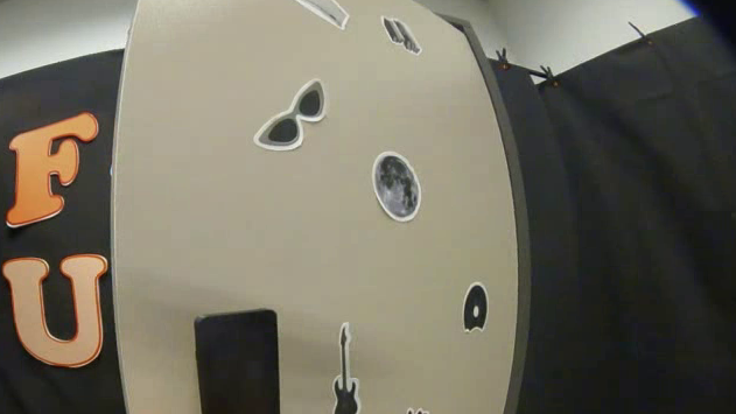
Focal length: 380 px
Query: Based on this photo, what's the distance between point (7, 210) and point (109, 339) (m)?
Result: About 0.461 meters apart.
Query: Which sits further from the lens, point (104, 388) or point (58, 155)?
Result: Point (58, 155) is deeper.
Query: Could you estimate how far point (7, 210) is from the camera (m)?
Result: I'd say 0.613 meters.
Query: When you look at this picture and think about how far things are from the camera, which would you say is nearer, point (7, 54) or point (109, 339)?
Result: Pretty sure it's point (109, 339).
